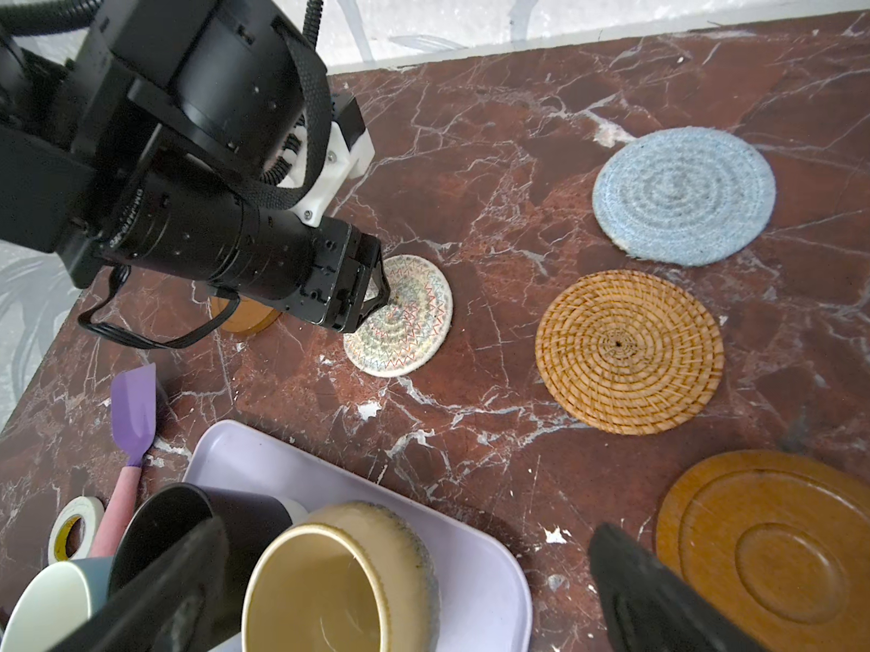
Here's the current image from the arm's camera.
- What is the forward (approach-axis) distance from the jaw tips to the grey-blue coaster at x=685, y=186, in cm? Round it. Answer in a sentence.
- In the pointing direction, the distance still to close between the jaws and the grey-blue coaster at x=685, y=186 is 21 cm.
- What is the forward (approach-axis) distance from the jaw tips to the tray at x=243, y=460, in cm? Round it. Answer in a sentence.
- In the pointing direction, the distance still to close between the jaws and the tray at x=243, y=460 is 19 cm.
- What is the forward (approach-axis) distance from the jaw tips to the black cup at x=254, y=514, in cm? Round it. Answer in a sentence.
- In the pointing direction, the distance still to close between the jaws and the black cup at x=254, y=514 is 10 cm.
- What is the forward (approach-axis) distance from the jaw tips to the rattan coaster at x=627, y=340, in cm? Round it. Answer in a sentence.
- In the pointing direction, the distance still to close between the jaws and the rattan coaster at x=627, y=340 is 15 cm.
